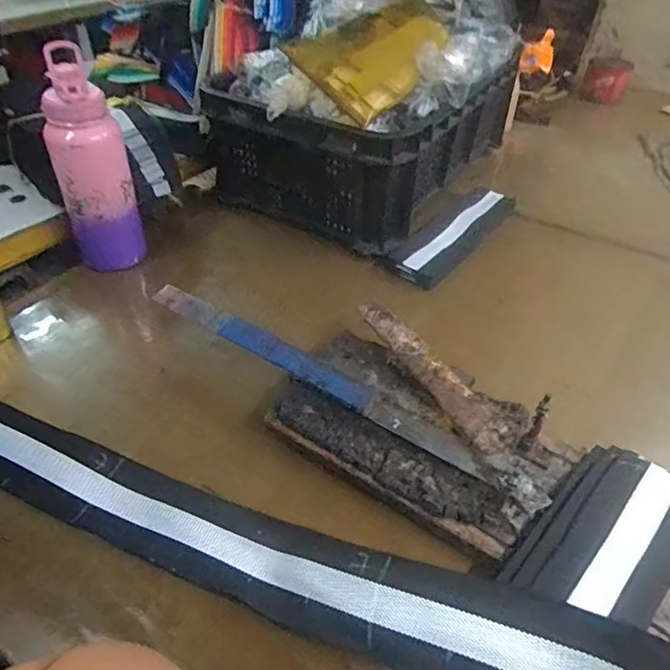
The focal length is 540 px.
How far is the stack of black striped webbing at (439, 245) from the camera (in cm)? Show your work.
Opposite edges: (400, 277), (509, 197)
Real size ≈ 21.1 cm
Size in the image = √((509 − 400)² + (277 − 197)²) = 135 px
Distance = focal length × real size ÷ size in the image = 540 × 21.1 ÷ 135 = 84.4 cm
